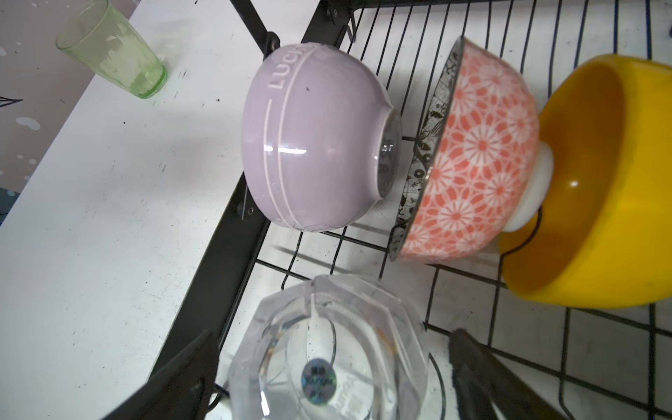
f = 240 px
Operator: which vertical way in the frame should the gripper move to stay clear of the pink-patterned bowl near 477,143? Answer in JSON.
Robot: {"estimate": "down"}
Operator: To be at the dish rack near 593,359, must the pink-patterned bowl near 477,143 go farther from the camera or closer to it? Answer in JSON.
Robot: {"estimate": "farther"}
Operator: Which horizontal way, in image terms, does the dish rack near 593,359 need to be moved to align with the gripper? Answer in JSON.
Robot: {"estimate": "left"}
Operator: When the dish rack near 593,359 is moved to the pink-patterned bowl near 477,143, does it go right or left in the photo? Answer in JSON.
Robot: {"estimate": "left"}
